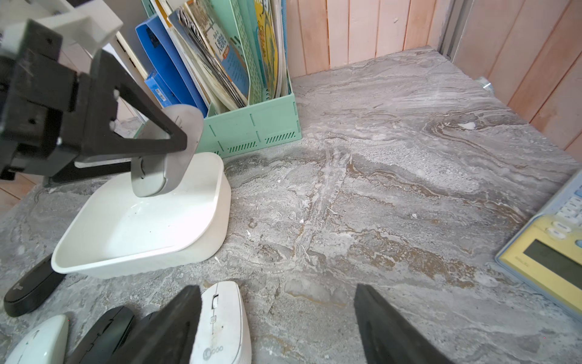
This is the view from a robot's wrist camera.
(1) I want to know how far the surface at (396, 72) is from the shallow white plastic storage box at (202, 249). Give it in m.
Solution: 0.536 meters.
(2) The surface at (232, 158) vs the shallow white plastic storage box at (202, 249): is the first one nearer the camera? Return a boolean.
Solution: False
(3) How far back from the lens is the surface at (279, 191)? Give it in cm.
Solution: 34.2 centimeters.
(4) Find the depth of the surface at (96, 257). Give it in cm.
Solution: 32.1 centimeters.
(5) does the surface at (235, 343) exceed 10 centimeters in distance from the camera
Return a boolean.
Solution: True
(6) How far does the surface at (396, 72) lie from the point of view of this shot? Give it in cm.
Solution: 47.7 centimeters.
